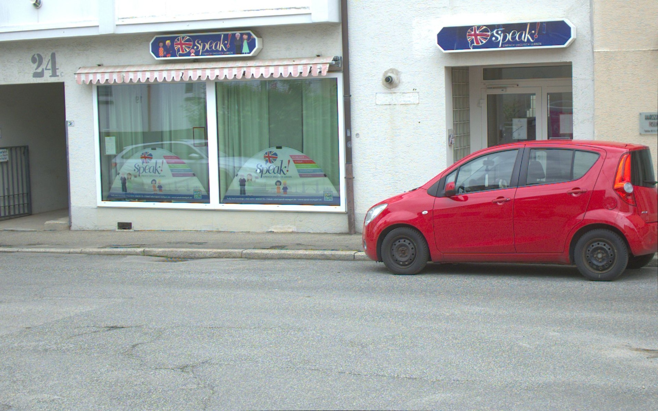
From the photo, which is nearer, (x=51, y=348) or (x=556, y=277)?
(x=51, y=348)

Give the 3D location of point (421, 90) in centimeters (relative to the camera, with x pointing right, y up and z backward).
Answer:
(141, 165, -1764)

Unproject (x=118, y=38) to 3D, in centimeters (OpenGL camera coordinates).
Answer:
(-354, 275, -2000)

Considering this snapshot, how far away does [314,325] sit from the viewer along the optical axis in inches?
426

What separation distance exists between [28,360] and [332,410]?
3435 millimetres

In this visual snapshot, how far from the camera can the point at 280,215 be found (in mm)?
18907

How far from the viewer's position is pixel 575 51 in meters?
16.5

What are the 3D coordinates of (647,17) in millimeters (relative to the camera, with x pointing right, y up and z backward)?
(4380, 2492, -16046)

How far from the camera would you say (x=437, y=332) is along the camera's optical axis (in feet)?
33.3

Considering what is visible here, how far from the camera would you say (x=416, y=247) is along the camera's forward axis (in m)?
14.0

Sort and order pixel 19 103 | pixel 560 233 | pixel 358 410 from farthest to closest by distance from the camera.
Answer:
pixel 19 103 > pixel 560 233 > pixel 358 410

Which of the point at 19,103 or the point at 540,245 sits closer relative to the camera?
the point at 540,245

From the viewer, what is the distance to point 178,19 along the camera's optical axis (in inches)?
748

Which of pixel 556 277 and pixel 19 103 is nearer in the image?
pixel 556 277

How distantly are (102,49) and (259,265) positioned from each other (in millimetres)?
6129

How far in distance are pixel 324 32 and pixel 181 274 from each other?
5006 mm

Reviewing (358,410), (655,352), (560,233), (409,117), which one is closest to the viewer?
(358,410)

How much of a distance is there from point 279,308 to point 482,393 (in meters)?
4.18

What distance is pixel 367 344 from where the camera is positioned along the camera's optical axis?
9.76 m

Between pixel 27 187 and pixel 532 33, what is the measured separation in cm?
1124

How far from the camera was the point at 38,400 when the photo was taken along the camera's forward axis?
8.29 metres

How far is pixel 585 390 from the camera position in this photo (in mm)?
7893

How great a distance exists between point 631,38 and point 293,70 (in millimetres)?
5145
